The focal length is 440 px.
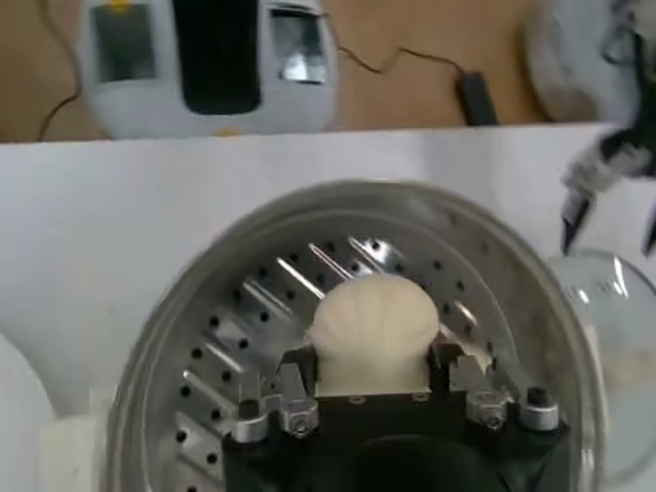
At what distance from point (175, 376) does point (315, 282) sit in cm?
11.1

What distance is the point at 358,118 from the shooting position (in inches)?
52.14

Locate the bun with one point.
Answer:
(372, 328)

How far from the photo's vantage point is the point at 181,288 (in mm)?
237

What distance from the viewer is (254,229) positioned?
25.8 centimetres

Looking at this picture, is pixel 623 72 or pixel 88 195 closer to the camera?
pixel 88 195

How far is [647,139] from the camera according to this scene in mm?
373

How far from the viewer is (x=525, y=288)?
310 mm

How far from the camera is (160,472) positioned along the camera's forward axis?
27.2cm

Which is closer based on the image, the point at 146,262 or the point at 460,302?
the point at 460,302

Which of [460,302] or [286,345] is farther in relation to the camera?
[460,302]

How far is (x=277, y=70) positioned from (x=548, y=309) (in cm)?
90.0

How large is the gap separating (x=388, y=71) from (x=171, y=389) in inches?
50.92

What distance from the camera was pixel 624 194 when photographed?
586 mm

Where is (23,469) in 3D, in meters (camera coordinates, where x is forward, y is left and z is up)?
(0.381, 0.259, -0.191)

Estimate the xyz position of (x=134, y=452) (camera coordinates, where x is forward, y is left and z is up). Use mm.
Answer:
(241, 105, -112)

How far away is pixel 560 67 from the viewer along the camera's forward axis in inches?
55.96

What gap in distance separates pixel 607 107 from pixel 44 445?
5.357ft
